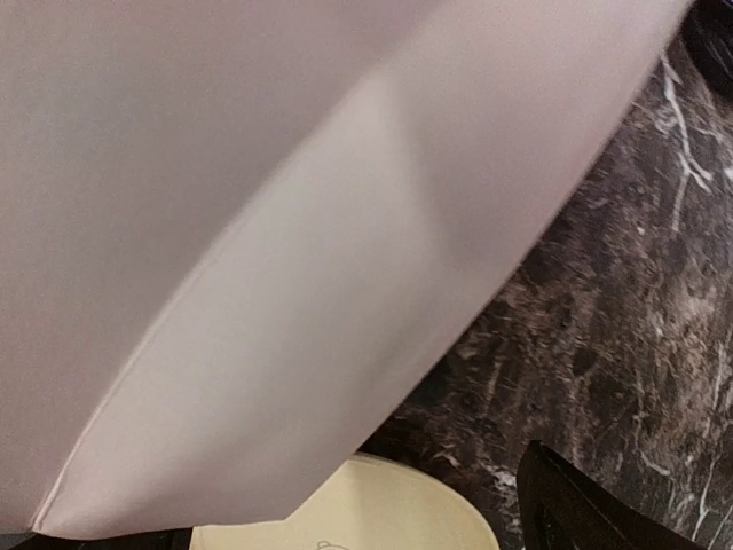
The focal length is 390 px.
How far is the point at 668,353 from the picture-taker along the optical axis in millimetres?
180

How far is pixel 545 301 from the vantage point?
18.1 centimetres

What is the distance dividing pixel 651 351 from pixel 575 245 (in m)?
0.084

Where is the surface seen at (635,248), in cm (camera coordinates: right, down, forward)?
(15.2, -1.5, 17.7)

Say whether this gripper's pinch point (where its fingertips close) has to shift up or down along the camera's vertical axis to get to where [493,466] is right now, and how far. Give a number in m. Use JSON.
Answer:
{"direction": "down", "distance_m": 0.053}

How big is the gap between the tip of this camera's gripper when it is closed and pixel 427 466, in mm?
115

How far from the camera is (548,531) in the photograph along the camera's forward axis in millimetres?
77

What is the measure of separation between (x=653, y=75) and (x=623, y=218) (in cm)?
9.8

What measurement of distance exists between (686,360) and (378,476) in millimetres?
200

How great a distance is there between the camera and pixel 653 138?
0.172 meters

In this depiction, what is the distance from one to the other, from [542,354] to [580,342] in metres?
0.023

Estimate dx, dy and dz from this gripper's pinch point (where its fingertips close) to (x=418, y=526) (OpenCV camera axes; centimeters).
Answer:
(3.4, 8.6, 9.0)

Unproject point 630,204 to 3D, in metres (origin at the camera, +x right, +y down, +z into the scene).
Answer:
(0.149, -0.039, 0.175)

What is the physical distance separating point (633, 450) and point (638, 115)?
20.2 cm

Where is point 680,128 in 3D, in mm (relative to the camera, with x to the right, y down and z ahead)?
(197, -89, 170)

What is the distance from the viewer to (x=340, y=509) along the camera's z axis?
0.187m

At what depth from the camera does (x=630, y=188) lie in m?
0.175

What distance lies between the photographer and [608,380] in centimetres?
18.3

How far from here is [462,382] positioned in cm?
18.5

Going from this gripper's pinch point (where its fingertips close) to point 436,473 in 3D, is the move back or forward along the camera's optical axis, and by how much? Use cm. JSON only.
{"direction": "forward", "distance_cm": 9.6}

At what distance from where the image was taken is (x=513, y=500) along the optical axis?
0.623ft

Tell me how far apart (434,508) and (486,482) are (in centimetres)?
3.4
